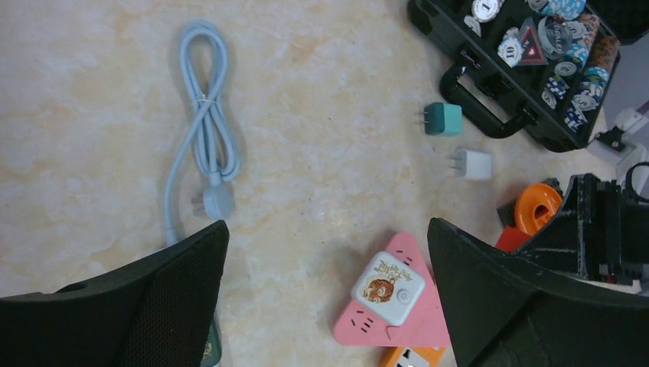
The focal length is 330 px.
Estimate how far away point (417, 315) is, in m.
0.372
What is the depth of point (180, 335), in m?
0.100
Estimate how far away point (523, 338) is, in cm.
7.7
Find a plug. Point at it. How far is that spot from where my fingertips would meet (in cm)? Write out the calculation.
Where the fingertips would meet: pixel (329, 226), depth ≈ 14.9 cm
Plug: pixel (213, 206), depth ≈ 33.3 cm
Ahead = object depth - fingertip depth = 33.3 - 14.9 = 18.4 cm
Right of the fingertips ≈ -11.8 cm
Down from the fingertips ≈ 0.3 cm
Total distance = √(ahead² + right² + down²) = √(18.4² + (-11.8)² + 0.3²) = 21.9 cm
